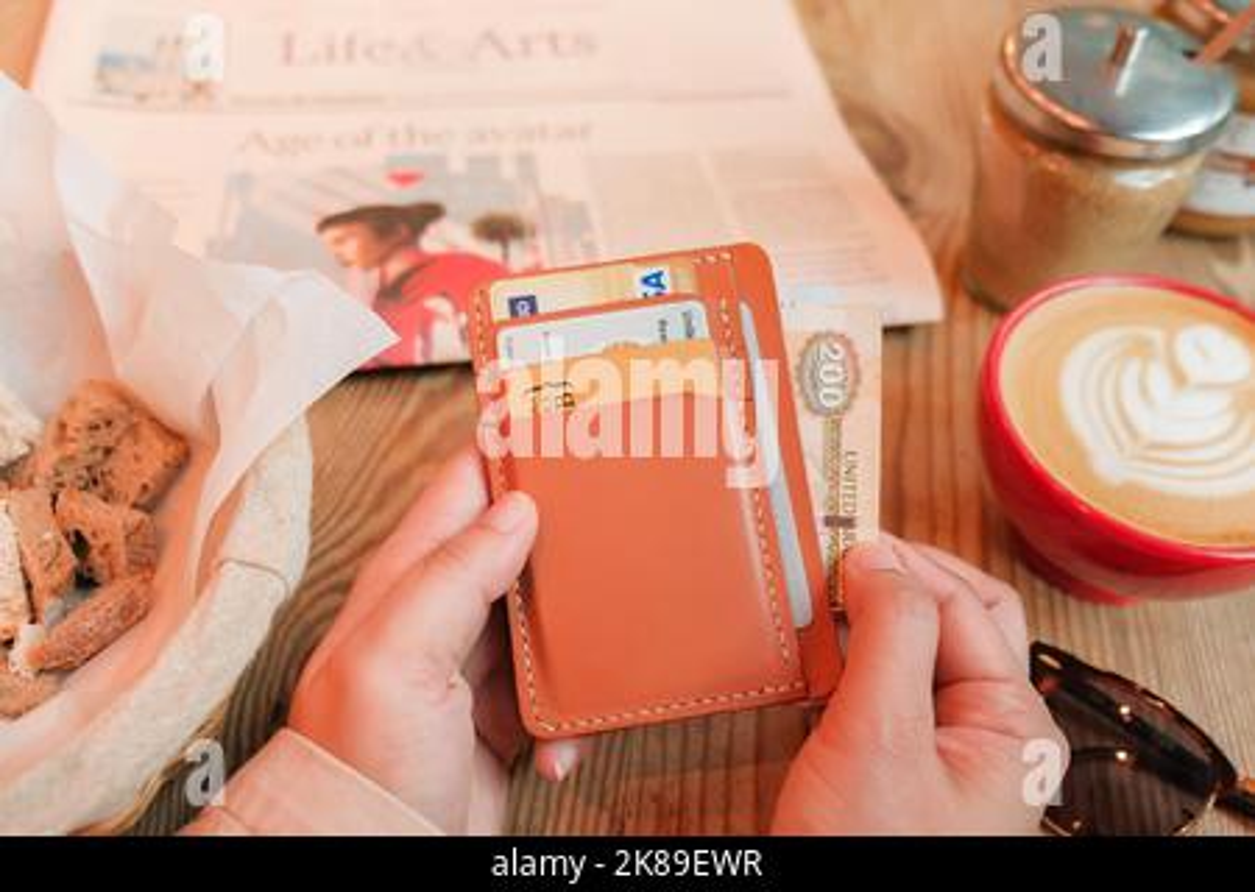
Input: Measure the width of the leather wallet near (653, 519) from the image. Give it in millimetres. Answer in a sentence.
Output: Edge to edge, the leather wallet near (653, 519) spans 74 millimetres.
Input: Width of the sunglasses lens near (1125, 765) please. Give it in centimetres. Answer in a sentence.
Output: Side to side, the width of the sunglasses lens near (1125, 765) is about 4.9 centimetres.
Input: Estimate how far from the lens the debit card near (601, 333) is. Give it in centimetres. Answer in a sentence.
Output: The depth of the debit card near (601, 333) is 39.7 centimetres.
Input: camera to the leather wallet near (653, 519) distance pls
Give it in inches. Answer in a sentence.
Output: Along the camera's viewing axis, the leather wallet near (653, 519) is 15.5 inches out.
